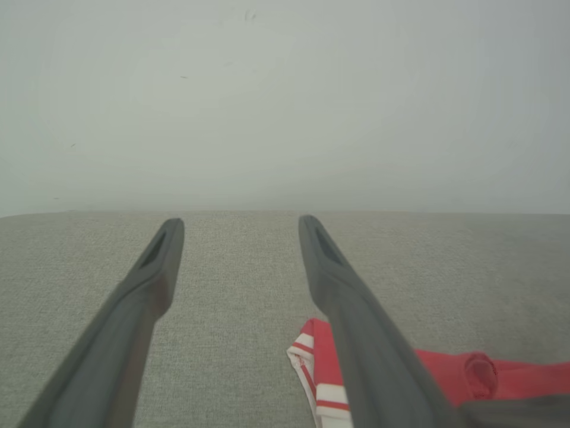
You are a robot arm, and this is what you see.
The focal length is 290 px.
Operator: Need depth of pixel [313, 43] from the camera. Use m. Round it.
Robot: 0.47 metres
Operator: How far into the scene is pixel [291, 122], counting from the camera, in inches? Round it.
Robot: 21 inches
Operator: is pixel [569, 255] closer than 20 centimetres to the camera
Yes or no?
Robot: No
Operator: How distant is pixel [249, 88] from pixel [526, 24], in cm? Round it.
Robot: 49 centimetres
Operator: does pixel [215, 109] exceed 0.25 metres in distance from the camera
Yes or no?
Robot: Yes
